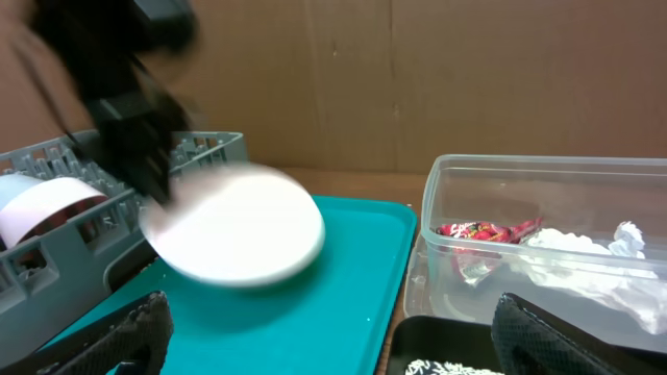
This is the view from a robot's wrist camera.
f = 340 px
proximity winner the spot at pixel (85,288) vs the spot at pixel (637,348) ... the spot at pixel (637,348)
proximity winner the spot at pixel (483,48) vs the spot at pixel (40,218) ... the spot at pixel (40,218)
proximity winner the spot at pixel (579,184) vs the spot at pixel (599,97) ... the spot at pixel (579,184)
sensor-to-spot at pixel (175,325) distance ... 0.34 m
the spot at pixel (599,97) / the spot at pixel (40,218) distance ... 0.74 m
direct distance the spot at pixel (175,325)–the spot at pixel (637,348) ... 0.39 m
